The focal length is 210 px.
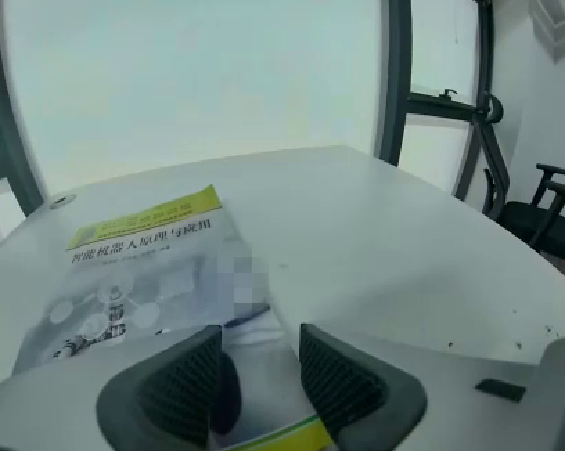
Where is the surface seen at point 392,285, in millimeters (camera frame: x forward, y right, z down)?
(160, 91, 49)

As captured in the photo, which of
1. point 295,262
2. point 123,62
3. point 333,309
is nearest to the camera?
point 333,309

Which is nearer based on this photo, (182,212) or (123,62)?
(182,212)

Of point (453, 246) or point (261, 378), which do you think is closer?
point (261, 378)

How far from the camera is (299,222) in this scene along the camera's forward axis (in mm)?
241

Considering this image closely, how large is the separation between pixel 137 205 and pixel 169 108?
0.596 meters

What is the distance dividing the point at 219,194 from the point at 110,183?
13.10 inches

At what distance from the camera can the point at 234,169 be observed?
1.351 feet

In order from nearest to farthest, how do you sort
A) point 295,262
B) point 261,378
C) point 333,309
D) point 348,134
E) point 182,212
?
point 261,378 < point 333,309 < point 295,262 < point 182,212 < point 348,134

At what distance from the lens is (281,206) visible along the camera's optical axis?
272mm

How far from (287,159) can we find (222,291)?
14.55 inches

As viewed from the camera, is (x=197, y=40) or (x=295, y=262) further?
(x=197, y=40)

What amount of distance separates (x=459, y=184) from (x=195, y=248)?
75.22 inches

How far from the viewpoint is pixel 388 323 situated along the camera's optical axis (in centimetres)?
13.2

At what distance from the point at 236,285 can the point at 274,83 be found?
845 mm

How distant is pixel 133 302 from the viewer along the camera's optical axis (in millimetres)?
128

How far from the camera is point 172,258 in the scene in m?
0.171

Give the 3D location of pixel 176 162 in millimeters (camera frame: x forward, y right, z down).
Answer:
(777, -432, -262)

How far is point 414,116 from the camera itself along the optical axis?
0.947 metres

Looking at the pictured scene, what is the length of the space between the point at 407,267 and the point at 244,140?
0.804m

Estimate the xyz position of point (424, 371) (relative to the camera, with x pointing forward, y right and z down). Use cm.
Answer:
(9.9, 8.7, 8.7)

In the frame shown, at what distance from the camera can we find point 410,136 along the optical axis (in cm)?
100.2

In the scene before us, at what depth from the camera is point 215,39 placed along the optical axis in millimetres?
589
